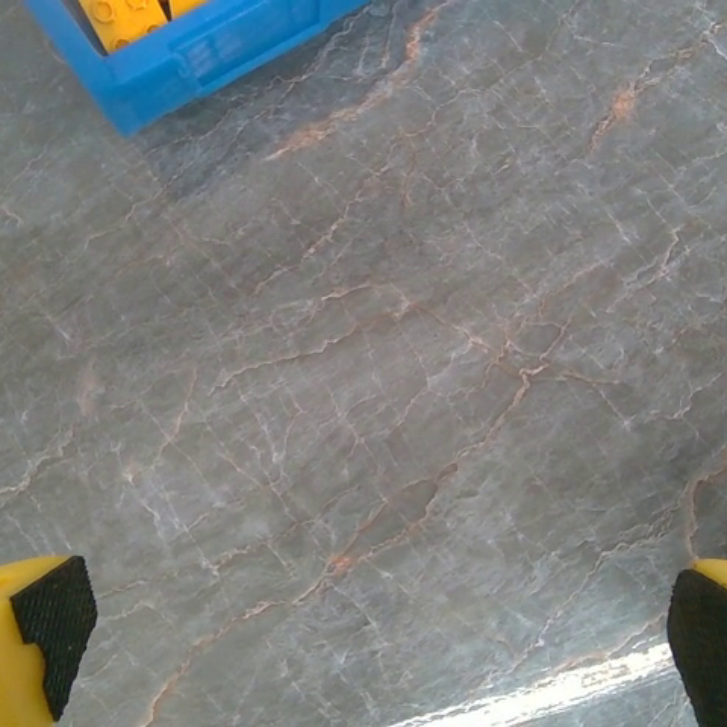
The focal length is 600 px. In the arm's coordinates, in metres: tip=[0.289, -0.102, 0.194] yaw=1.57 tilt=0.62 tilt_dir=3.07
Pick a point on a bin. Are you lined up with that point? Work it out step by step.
Bin: pixel (199, 61)
Where the gripper would land if lowered vertically: (367, 504)
Offset right in the image ~ -0.074 m
Offset up in the image ~ 0.196 m
Image right, in the arm's axes = (cos(yaw), sin(yaw)) = (cos(1.57), sin(1.57)) = (0.001, 1.000)
Image up, in the arm's axes = (-sin(yaw), cos(yaw)) = (-1.000, 0.001)
Move = offset right * image right + offset up * image up = -0.074 * (0.001, 1.000) + 0.196 * (-1.000, 0.001) = (-0.196, -0.074) m
New position = tip + move = (0.289, -0.102) + (-0.196, -0.074) = (0.093, -0.176) m
Distance to move = sqrt((-0.196)**2 + (-0.074)**2) = 0.210 m
Lined up (within 0.02 m)? 0.210 >= 0.02, so no
